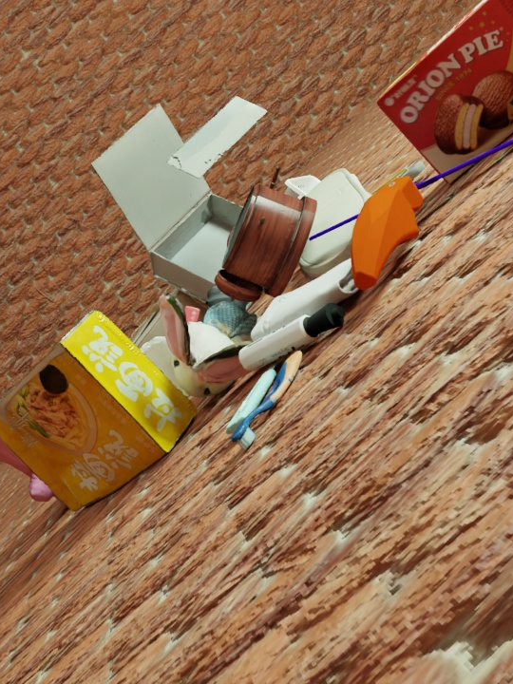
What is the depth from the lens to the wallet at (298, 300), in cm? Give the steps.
Edges: (251, 330), (352, 276)
True size parallel to the image plane ≈ 11.1 cm
Size in pixels = √((352 − 251)² + (330 − 276)²) = 115 px
Focal length ≈ 870 px
Depth = focal length × true size ÷ size in pixels = 870 × 11.1 ÷ 115 = 84.0 cm
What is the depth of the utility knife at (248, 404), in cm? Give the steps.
Edges: (274, 367), (228, 434)
True size parallel to the image plane ≈ 7.2 cm
Size in pixels = √((274 − 228)² + (434 − 367)²) = 81 px
Depth = focal length × true size ÷ size in pixels = 870 × 7.2 ÷ 81 = 77.3 cm
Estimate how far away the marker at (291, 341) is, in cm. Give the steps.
Edges: (240, 363), (344, 310)
True size parallel to the image plane ≈ 10.7 cm
Size in pixels = √((344 − 240)² + (363 − 310)²) = 117 px
Depth = focal length × true size ÷ size in pixels = 870 × 10.7 ÷ 117 = 79.6 cm
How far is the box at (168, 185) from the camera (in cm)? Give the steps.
Edges: (161, 106), (161, 280)
True size parallel to the image plane ≈ 26.3 cm
Size in pixels = 280 − 106 = 174 px
Depth = focal length × true size ÷ size in pixels = 870 × 26.3 ÷ 174 = 131.5 cm
